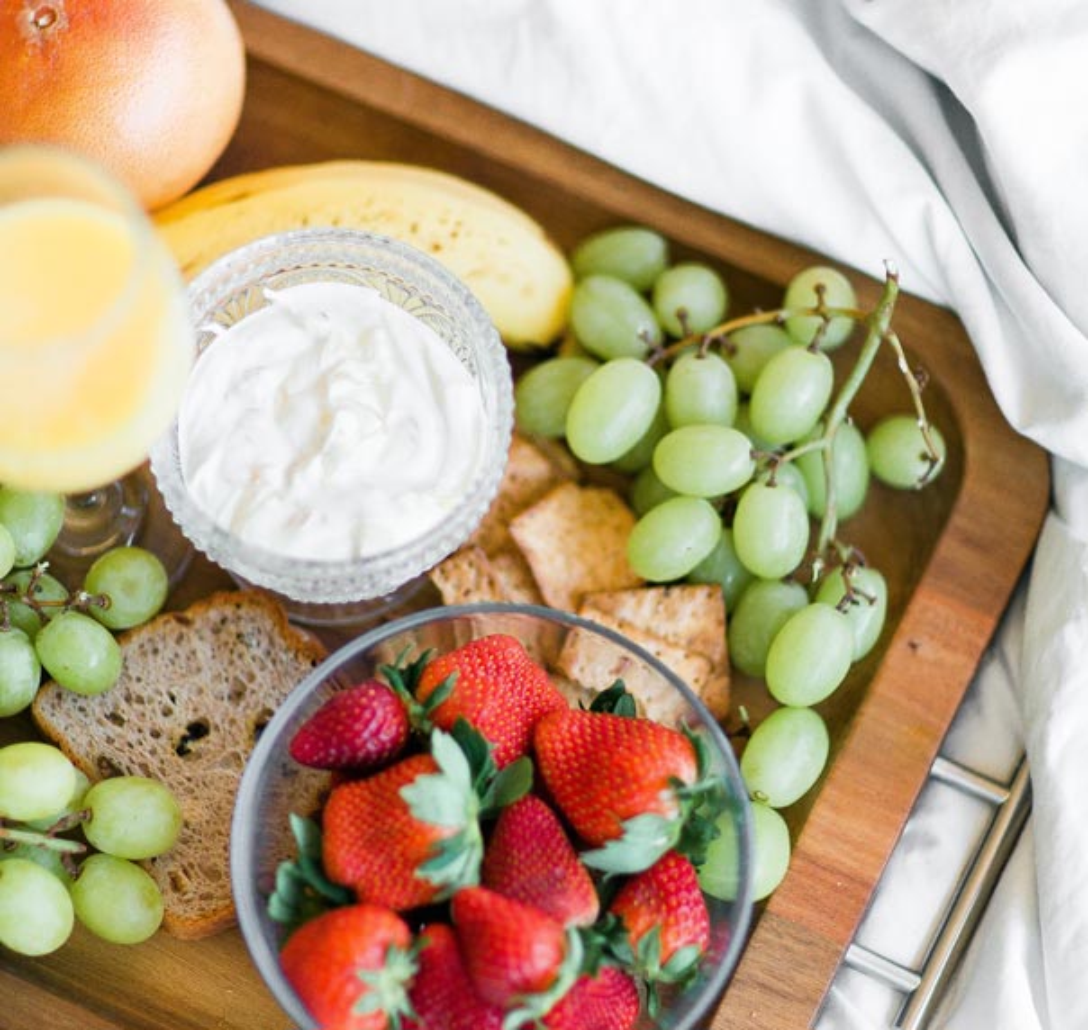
Question: What is the distance between the camera and the green grape seen at (809, 656)? No need to be exact.
Answer: 23 inches

Question: Quick one: is the strawberry seen at (625, 786) under 0.8 inches wide? Return a boolean.
Answer: false

Question: Let me know the depth of the cracker piece seen at (633, 674). No need to be exact.
Answer: 23 inches

Question: Which of the banana and the strawberry seen at (625, 786) is at the greater distance from the camera?
Answer: the banana

Question: Tell me how far into the scene the grape cluster seen at (737, 476) sits, measured from the camera. No need to be exact.
Answer: 24 inches

Question: Give your best guess for how wide the green grape seen at (809, 656) is. No need to be exact.
Answer: 1 inch

Question: How far does the sliced bread lie from the point of view of this shot? No need to be exact.
Answer: 24 inches

